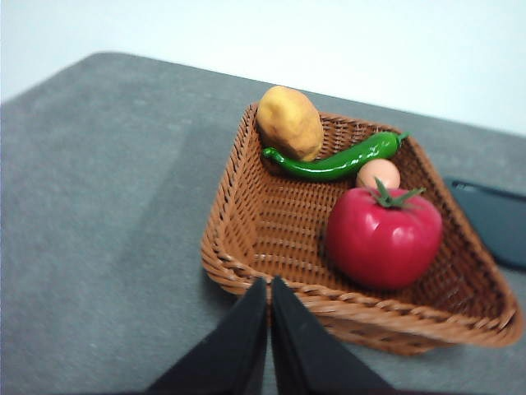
If the camera wanted to lean toward the glossy red tomato located at (385, 238), which way would it lean, right or left?
Right
Sweeping the glossy red tomato located at (385, 238) farther from the orange-yellow oval fruit located at (290, 122): fingers go on which side of the glossy red tomato located at (385, 238), right or left, in the camera view?
Left
To bring the green chili pepper located at (337, 160) within the gripper's grasp, should the gripper travel toward the camera image's left side?
No
